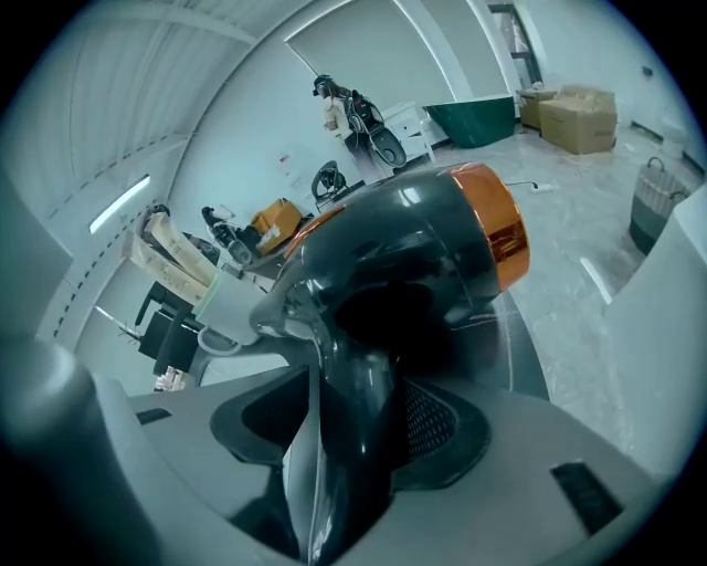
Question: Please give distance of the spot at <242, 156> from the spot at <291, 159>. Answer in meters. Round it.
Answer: 0.9 m.

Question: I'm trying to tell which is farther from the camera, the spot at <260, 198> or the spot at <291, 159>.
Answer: The spot at <260, 198>.

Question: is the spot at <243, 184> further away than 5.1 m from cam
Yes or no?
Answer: No.

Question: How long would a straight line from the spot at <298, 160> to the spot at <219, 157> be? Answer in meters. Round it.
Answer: 1.6 m.

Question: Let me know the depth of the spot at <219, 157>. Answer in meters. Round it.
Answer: 2.1 m.

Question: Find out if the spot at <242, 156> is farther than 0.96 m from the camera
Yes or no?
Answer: Yes.

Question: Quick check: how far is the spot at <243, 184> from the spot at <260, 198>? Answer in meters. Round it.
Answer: 0.4 m.

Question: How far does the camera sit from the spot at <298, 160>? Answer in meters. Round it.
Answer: 2.3 m.

